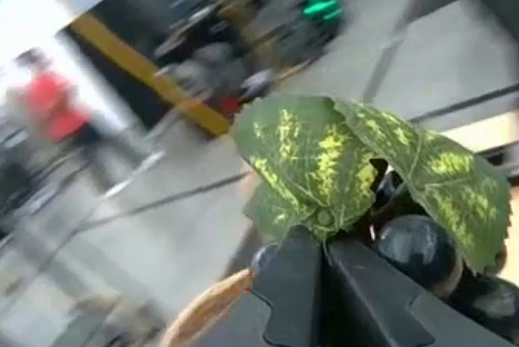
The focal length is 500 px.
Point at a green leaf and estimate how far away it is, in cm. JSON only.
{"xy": [299, 147], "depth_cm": 10.2}
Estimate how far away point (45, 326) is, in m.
3.144
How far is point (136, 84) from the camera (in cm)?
480.3
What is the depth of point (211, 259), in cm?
301.3
